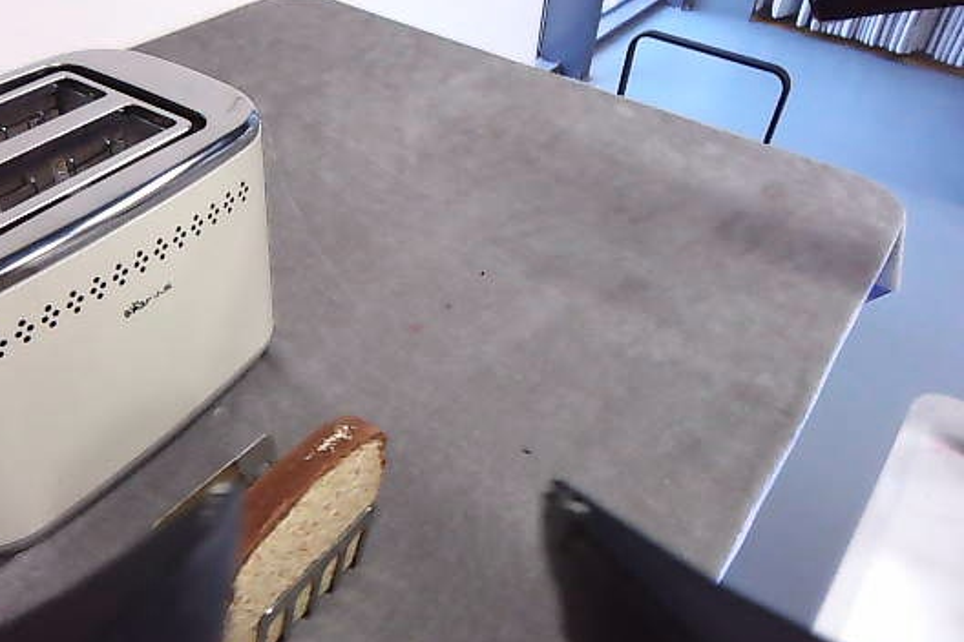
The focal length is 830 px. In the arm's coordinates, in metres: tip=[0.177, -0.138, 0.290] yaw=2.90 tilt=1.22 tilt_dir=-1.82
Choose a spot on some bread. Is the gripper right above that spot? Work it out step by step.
Bread: at (303, 506)
Where the gripper would land: below the image
Offset right in the image: about -0.032 m
Offset up in the image: about 0.116 m
Image right, in the arm's axes = (cos(yaw), sin(yaw)) = (cos(2.90), sin(2.90)) = (-0.971, 0.239)
Image up, in the arm's axes = (-sin(yaw), cos(yaw)) = (-0.239, -0.971)
Move = offset right * image right + offset up * image up = -0.032 * (-0.971, 0.239) + 0.116 * (-0.239, -0.971) = (0.003, -0.120) m
New position = tip + move = (0.177, -0.138) + (0.003, -0.120) = (0.180, -0.258) m
Distance to move = sqrt(0.003^2 + (-0.120)^2) = 0.120 m
Lined up (within 0.02 m)? 0.120 >= 0.02, so no
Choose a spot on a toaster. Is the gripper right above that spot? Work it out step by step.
Toaster: at (37, 250)
Where the gripper would land: below the image
Offset right in the image: about -0.150 m
Offset up in the image: about 0.214 m
Image right, in the arm's axes = (cos(yaw), sin(yaw)) = (cos(2.90), sin(2.90)) = (-0.971, 0.239)
Image up, in the arm's axes = (-sin(yaw), cos(yaw)) = (-0.239, -0.971)
Move = offset right * image right + offset up * image up = -0.150 * (-0.971, 0.239) + 0.214 * (-0.239, -0.971) = (0.095, -0.244) m
New position = tip + move = (0.177, -0.138) + (0.095, -0.244) = (0.272, -0.382) m
Distance to move = sqrt(0.095^2 + (-0.244)^2) = 0.262 m
Lined up (within 0.02 m)? 0.262 >= 0.02, so no
